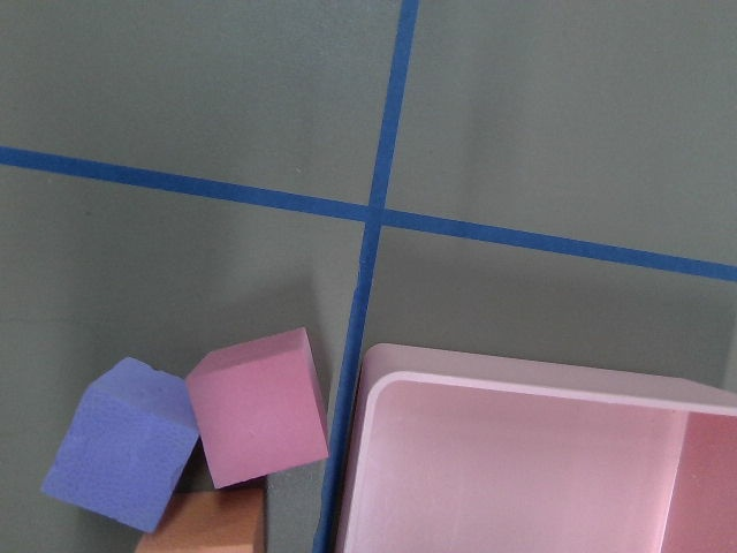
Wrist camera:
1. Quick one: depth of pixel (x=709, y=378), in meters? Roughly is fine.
approximately 0.36 m
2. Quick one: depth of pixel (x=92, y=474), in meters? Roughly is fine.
approximately 0.26 m
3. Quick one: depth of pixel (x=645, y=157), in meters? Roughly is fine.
approximately 0.34 m
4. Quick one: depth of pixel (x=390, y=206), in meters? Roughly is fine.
approximately 0.32 m
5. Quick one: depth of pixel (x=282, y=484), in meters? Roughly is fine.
approximately 0.33 m
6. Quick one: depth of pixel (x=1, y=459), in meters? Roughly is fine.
approximately 0.31 m
